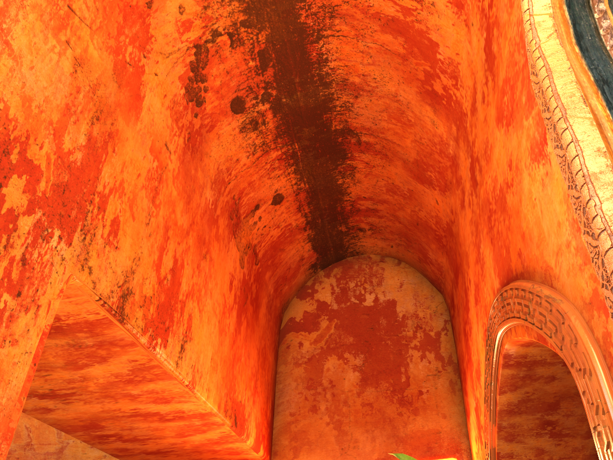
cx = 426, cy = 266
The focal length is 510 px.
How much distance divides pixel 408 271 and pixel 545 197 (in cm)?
443

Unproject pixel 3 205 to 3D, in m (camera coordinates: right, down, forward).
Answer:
(-1.54, -0.22, 1.85)

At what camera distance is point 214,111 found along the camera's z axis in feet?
12.7

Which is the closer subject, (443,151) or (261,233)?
(443,151)

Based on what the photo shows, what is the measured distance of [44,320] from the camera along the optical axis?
201 cm

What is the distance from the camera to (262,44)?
3927 mm

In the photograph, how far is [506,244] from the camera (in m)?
2.94

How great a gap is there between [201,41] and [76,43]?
1.25 m

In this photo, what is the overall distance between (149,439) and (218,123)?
8.44 ft

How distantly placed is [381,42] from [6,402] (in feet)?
11.2

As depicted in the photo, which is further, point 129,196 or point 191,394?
point 191,394

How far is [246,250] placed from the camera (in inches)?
191

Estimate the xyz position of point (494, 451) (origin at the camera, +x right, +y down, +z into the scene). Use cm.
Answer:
(52, 141, 388)

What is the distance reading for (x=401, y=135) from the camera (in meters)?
4.81

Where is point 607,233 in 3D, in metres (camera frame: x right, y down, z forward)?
(0.49, -0.09, 1.42)

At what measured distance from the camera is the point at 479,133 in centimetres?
348

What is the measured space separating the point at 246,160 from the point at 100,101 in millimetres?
1919

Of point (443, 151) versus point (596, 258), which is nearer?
point (596, 258)

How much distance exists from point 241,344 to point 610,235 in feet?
12.7

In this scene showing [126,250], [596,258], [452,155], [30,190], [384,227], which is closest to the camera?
[596,258]

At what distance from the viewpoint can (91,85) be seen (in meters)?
2.47

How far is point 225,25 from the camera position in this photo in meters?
3.62

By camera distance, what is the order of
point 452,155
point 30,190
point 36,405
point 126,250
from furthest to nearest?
point 452,155 → point 36,405 → point 126,250 → point 30,190
